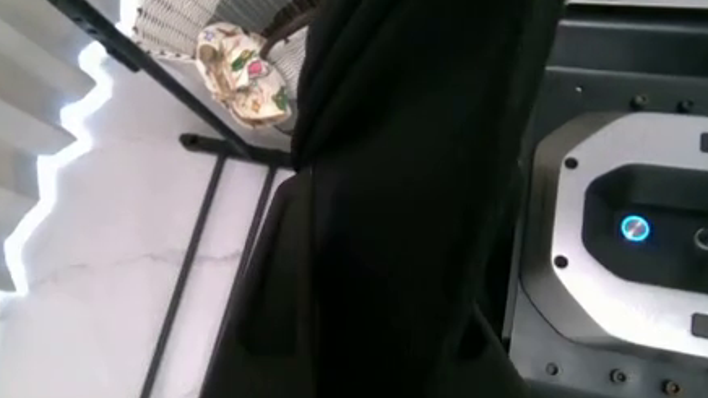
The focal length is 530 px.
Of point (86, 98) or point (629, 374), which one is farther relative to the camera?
point (86, 98)

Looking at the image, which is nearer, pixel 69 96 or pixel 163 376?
pixel 163 376

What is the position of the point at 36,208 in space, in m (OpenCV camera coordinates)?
(-0.843, 0.025, 1.321)

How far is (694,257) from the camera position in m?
0.326

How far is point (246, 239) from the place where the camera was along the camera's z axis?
3.854 ft

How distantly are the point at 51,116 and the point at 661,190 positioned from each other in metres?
1.400

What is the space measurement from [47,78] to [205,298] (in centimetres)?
71.1

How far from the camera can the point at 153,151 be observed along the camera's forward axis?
1315 mm

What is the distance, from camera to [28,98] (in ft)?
4.082

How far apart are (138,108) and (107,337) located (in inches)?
23.59

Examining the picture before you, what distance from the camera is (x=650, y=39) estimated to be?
349 millimetres

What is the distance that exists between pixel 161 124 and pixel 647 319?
4.106 ft

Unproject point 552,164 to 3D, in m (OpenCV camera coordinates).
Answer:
(0.120, -0.021, 0.340)

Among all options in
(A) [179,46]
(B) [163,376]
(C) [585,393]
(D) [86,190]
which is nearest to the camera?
(C) [585,393]

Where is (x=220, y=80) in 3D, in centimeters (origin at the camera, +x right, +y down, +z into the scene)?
(-19.0, -16.8, 73.8)

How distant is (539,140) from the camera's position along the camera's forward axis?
1.173ft

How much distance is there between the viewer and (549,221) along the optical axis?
12.88 inches

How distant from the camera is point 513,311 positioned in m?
0.329

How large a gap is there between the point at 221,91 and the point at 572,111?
52.3 cm

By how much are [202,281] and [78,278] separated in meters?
0.347

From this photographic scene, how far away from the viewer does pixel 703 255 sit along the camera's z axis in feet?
1.068

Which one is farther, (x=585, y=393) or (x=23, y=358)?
(x=23, y=358)

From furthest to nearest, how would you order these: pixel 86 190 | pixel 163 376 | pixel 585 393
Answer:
pixel 86 190, pixel 163 376, pixel 585 393
